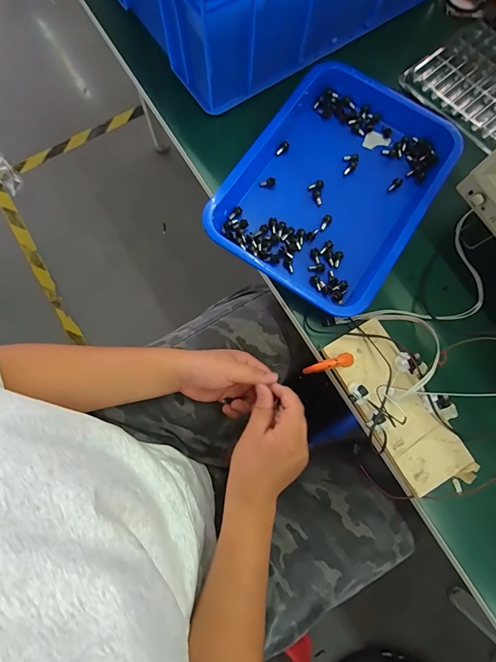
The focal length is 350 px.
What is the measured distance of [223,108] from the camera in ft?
1.661

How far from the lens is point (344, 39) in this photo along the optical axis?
0.527 m

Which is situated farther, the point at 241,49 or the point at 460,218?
the point at 460,218

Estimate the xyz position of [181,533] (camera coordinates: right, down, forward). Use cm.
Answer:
(-7.7, 23.4, 40.2)

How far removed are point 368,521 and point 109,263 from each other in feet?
4.168

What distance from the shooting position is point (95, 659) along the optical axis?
211mm

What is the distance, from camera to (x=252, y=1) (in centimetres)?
39.0

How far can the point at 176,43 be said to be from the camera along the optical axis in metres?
0.465

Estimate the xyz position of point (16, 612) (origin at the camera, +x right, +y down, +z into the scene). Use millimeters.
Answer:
(-137, 166, 205)

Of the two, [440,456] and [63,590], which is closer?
[63,590]

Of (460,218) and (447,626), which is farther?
(447,626)

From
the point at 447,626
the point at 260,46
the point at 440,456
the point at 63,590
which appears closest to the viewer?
the point at 63,590

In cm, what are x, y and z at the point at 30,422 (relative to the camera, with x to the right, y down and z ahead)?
(-18.6, 7.8, 29.8)

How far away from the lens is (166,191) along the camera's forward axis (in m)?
1.379

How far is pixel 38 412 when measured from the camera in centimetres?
31.9

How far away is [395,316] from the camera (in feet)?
1.487

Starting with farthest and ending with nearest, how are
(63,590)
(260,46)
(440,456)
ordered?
1. (260,46)
2. (440,456)
3. (63,590)

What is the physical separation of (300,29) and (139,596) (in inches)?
25.67

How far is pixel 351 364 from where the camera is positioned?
420mm

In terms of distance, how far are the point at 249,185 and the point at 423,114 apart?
0.266m

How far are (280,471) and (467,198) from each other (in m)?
0.369

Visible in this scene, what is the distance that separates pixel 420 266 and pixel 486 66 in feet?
1.082

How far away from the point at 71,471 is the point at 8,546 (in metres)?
0.074
